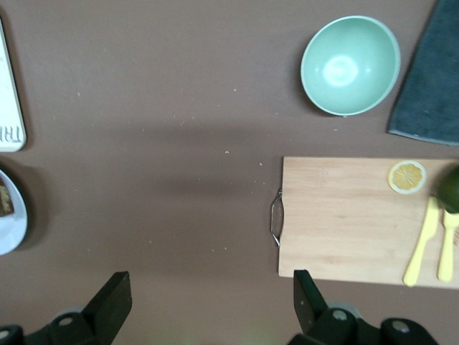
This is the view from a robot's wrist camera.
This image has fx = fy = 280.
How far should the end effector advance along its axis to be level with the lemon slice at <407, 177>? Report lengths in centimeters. 29.9 centimeters
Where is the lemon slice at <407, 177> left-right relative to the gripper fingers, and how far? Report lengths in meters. 0.309 meters right
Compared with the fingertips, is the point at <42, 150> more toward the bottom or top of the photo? top
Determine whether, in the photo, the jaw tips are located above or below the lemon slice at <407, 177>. below
